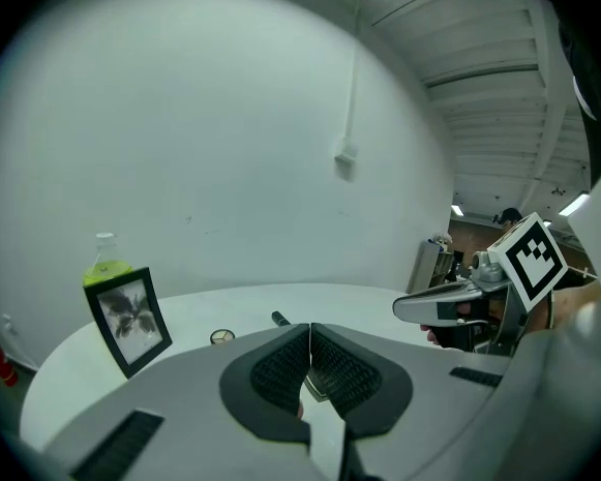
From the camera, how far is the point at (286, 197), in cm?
55.8 cm.

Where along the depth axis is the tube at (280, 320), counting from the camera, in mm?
357 mm.

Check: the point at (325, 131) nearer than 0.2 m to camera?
No.

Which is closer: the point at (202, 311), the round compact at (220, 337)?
The round compact at (220, 337).

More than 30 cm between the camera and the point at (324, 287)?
Yes.

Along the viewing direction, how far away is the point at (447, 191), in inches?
54.2 in.

